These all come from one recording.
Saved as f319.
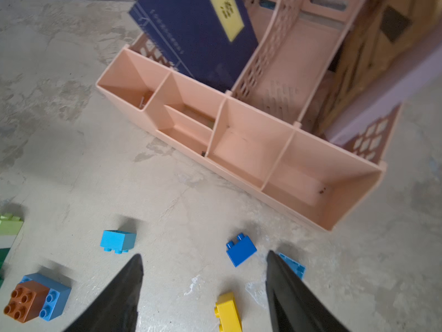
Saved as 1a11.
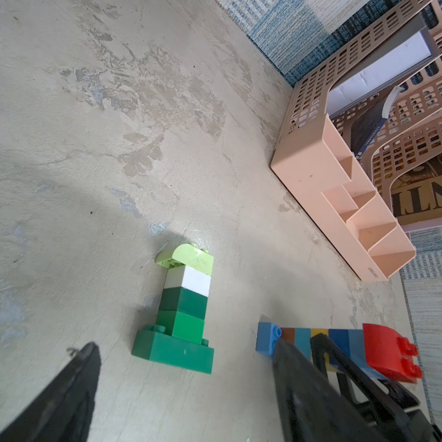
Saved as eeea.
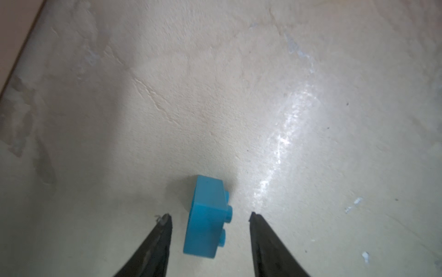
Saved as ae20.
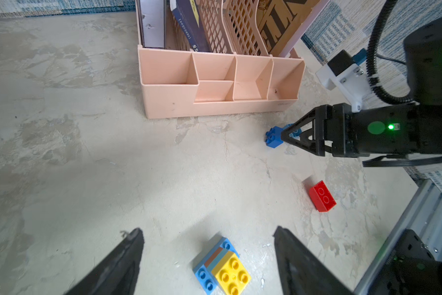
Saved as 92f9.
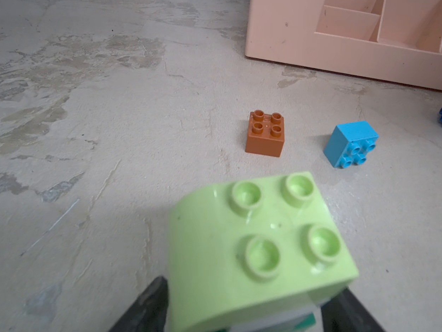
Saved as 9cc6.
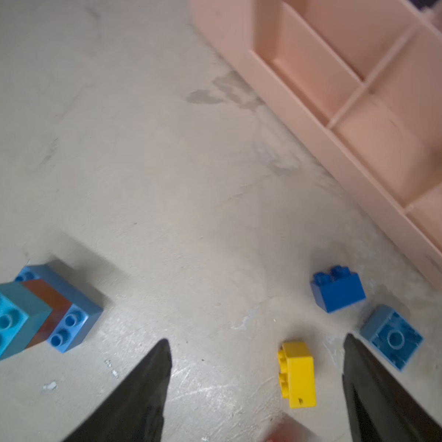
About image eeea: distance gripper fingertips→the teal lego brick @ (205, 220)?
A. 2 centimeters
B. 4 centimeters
A. 2 centimeters
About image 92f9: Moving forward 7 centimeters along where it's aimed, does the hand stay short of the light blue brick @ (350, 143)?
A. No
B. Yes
B. Yes
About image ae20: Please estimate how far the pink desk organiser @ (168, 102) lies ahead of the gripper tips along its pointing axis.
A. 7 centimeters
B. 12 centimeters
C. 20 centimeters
C. 20 centimeters
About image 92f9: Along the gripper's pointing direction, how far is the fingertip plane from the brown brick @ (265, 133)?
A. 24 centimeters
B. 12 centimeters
B. 12 centimeters
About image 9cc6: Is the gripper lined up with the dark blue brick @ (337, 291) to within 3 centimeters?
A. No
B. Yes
A. No
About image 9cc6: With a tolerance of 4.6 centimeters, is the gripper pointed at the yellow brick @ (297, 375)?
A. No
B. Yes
A. No
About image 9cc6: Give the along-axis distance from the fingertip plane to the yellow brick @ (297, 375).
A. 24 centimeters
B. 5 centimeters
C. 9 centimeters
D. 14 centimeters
B. 5 centimeters
